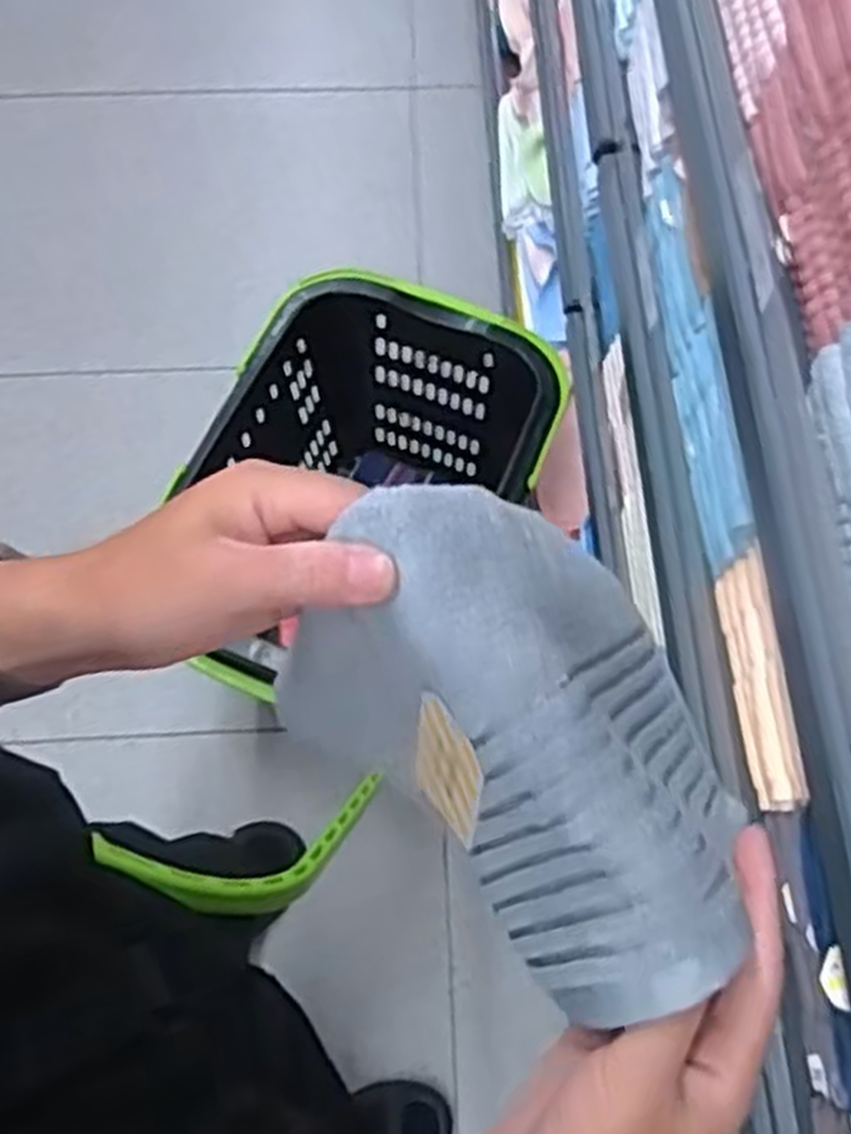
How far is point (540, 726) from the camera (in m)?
0.32
